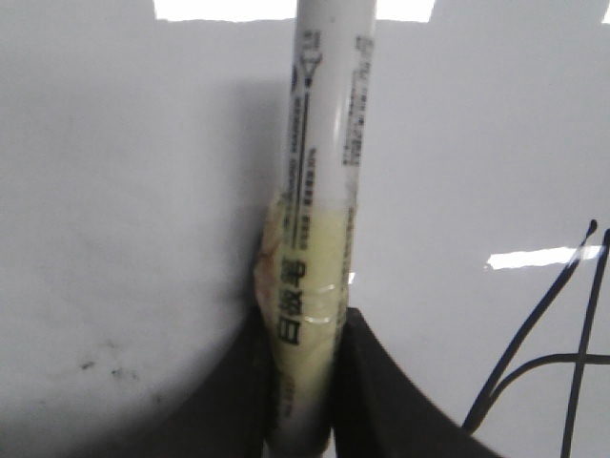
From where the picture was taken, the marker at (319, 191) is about 9 centimeters away.
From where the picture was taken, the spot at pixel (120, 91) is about 11 centimeters away.
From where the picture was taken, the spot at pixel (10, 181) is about 10 centimeters away.
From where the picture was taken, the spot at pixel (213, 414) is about 7 centimeters away.
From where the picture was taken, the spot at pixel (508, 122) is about 13 centimeters away.
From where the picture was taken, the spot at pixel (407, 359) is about 13 centimeters away.
